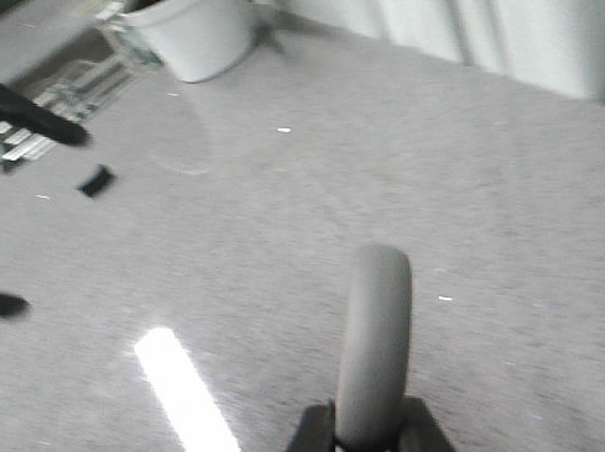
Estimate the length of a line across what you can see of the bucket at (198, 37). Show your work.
Physical span ≈ 15.1 cm
Edges: (146, 41), (251, 41)
Apparent span = 251 - 146 = 105 px
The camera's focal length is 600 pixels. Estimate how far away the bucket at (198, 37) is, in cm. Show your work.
Distance from the camera = focal length * physical span / apparent span = 600 * 15.1 / 105 = 86.3 cm
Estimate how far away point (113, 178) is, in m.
0.828
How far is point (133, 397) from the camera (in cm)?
52.8
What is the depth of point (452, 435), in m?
0.391
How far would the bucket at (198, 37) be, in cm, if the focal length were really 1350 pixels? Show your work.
Distance from the camera = focal length * physical span / apparent span = 1350 * 15.1 / 105 = 194.1 cm
